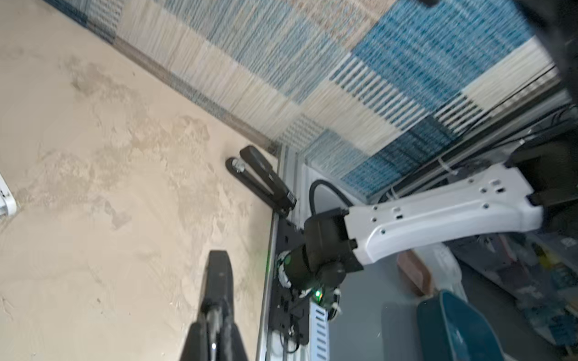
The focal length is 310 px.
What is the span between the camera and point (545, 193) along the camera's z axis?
387 millimetres

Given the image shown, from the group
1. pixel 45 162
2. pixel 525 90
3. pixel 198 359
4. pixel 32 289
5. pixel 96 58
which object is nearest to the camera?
pixel 198 359

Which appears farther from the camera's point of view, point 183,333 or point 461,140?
point 461,140

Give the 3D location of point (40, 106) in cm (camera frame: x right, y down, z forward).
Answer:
(-37.3, -10.4, 39.0)

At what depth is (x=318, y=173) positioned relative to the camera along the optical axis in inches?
31.50

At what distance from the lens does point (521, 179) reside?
1.321 feet

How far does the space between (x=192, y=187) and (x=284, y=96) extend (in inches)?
11.53

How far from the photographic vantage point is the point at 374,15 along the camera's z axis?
57.0cm

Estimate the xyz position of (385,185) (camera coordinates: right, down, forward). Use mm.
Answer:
(226, 9, 852)

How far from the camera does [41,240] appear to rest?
0.315m

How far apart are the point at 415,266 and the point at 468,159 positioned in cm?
25.1

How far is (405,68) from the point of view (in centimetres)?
63.8

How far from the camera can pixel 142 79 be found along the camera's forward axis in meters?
0.562

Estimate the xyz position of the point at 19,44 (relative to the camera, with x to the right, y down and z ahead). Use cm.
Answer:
(-44.2, -21.1, 41.3)

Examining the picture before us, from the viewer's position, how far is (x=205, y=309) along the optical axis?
9.6 cm

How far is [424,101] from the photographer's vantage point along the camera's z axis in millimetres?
687

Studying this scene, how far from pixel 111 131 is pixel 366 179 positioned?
61.4 cm

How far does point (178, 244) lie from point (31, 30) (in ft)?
1.437

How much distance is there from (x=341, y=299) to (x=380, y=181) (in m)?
0.330

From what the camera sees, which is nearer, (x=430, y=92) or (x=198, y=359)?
(x=198, y=359)

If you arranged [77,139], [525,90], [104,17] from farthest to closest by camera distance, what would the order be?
[525,90], [104,17], [77,139]

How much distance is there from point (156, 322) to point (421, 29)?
60.7 centimetres

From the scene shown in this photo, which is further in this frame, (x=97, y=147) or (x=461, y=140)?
(x=461, y=140)
